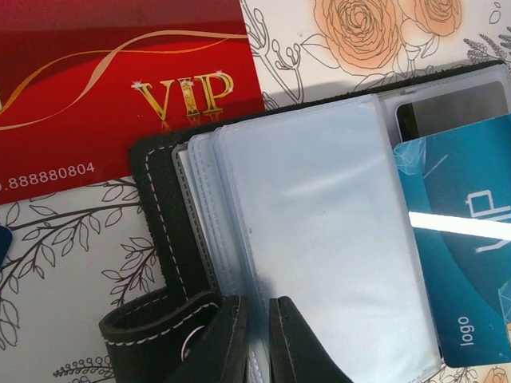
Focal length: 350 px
### In the camera image, which one lacks the other on its right side: the Vip card at (56, 79) or the blue card at (495, 173)?
A) the blue card B) the Vip card
A)

### Taking horizontal pixel position as a number rising toward the right, does the Vip card at (56, 79) score higher than the blue card at (495, 173)?
A) no B) yes
A)

### Suppose the picture is drawn on a screen starting at its top row. Which shows up first, the Vip card at (56, 79) or the blue card at (495, 173)?
A) the Vip card B) the blue card
A)

